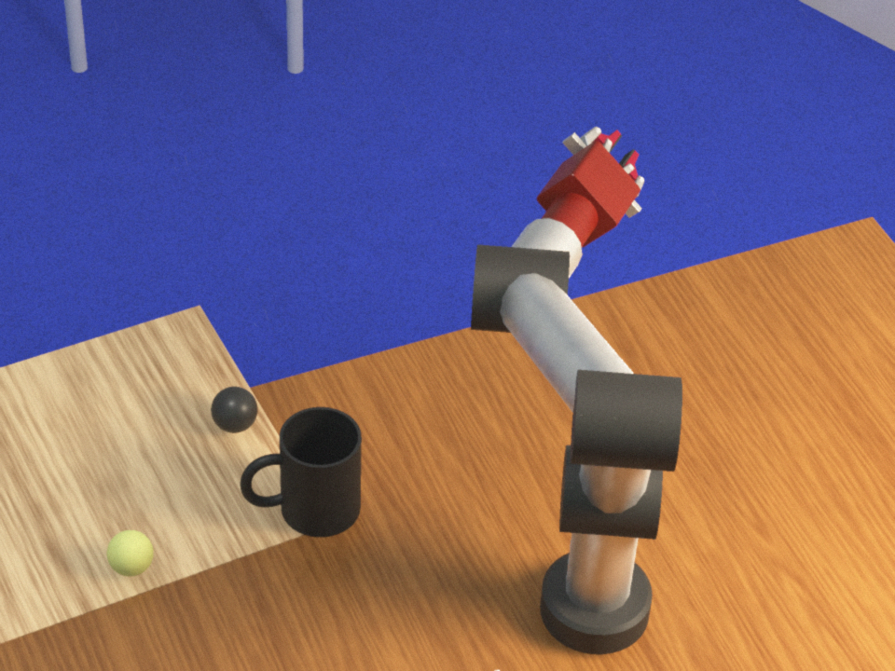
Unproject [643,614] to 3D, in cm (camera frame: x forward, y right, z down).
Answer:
(184.9, 16.5, 23.5)

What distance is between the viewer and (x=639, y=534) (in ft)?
5.78

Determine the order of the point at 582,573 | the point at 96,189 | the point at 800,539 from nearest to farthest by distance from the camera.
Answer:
1. the point at 582,573
2. the point at 800,539
3. the point at 96,189

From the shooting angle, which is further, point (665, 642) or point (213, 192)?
point (213, 192)

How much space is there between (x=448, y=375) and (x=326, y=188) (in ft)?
5.33

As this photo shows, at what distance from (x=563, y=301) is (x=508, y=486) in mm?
282

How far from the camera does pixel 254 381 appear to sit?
10.984ft

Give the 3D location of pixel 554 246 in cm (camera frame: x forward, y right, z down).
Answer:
(184.4, 9.0, -7.5)

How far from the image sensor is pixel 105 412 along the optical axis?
6.668 ft

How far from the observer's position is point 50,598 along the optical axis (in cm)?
187.7

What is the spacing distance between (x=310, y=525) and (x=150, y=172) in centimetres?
185.0

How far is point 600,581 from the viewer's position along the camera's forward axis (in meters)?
1.81

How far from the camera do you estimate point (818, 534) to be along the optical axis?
196.1 cm

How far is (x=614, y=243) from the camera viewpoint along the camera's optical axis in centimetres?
360.0

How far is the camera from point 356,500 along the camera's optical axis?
1.93m

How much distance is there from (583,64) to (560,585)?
2189 millimetres

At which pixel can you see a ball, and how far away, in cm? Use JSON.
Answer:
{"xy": [234, 409], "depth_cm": 199.0}
